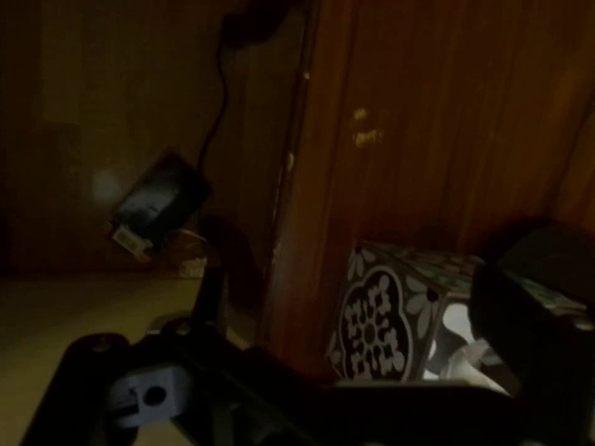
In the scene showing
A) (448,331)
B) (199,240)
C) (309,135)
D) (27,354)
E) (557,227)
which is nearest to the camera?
(448,331)

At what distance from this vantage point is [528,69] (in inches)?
16.02

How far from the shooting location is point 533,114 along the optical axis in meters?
0.418

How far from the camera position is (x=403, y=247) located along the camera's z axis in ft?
1.253

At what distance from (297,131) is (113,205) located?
56.9cm

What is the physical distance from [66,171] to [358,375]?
0.654 meters

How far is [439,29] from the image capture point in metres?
0.371

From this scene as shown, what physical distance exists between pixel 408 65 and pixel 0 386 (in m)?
0.508

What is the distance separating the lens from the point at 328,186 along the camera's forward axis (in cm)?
36.8

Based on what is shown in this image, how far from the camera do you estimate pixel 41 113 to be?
0.741 meters

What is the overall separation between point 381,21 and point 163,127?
54.7cm

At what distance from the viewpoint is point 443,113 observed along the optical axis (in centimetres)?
38.9

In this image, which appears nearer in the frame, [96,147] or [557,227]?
[557,227]

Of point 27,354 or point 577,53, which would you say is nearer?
point 577,53

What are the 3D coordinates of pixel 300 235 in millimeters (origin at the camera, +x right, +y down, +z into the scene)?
(2, 10, 371)

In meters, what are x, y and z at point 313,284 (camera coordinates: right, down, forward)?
(0.014, 0.052, 0.387)

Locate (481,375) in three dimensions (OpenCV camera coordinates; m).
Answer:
(0.118, 0.099, 0.302)

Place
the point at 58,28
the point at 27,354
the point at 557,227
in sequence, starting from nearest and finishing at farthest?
the point at 557,227
the point at 27,354
the point at 58,28

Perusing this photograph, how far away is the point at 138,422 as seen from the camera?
110 millimetres

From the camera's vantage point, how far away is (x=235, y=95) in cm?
83.3

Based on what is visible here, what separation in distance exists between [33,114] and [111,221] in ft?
0.720

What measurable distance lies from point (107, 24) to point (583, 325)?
81.7 cm
